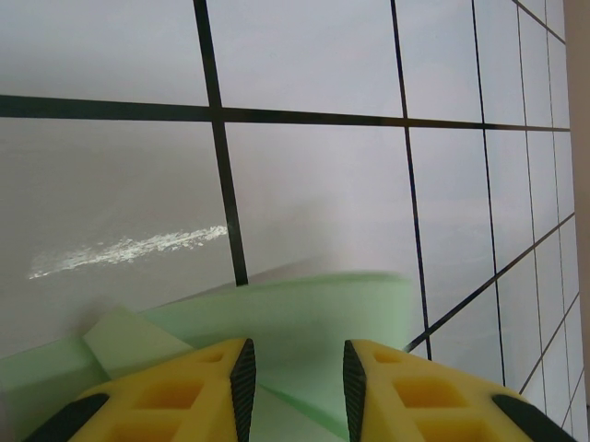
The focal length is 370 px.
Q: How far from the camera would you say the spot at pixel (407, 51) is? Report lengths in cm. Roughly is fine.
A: 17 centimetres
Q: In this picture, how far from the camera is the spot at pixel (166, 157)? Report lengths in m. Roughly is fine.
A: 0.09 metres
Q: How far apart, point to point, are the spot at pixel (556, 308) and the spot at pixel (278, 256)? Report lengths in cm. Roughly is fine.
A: 38 centimetres
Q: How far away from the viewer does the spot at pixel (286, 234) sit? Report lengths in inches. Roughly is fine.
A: 4 inches
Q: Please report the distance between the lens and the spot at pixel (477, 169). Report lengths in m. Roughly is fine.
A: 0.22 metres
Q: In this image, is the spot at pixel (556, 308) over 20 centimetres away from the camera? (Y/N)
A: Y
